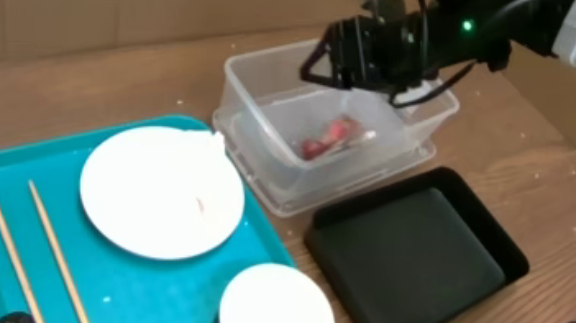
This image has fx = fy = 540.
narrower than 9 cm, the round plate at <163, 195>? (Y/N)
=> N.
Give me the depth of the round plate at <163, 195>. Report lengths in centimeters.
=> Approx. 62.7 cm.
Estimate the camera's range to the small white bowl at <276, 315>. Report lengths in centimeters.
=> Approx. 54.3 cm.
